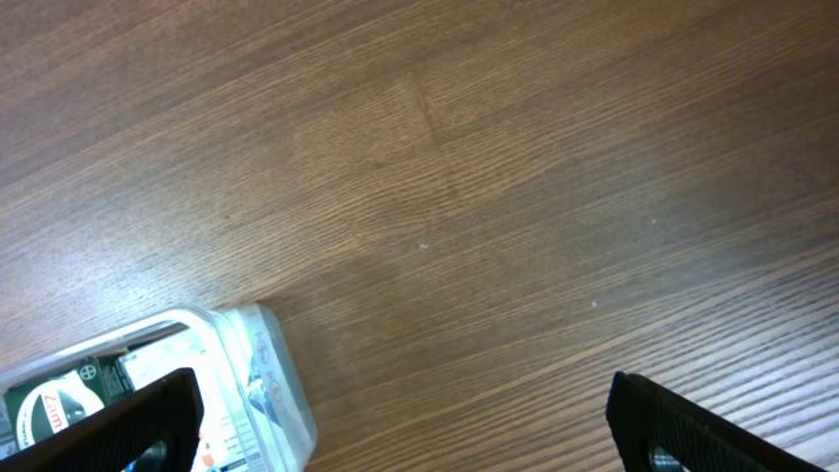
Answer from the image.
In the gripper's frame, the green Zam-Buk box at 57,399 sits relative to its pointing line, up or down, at 11.5 centimetres down.
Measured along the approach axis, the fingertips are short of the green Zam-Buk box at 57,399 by 10.7 centimetres.
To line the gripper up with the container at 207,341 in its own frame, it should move 10.0 centimetres left and 6.0 centimetres down.
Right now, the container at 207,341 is 14.8 centimetres from the gripper tips.
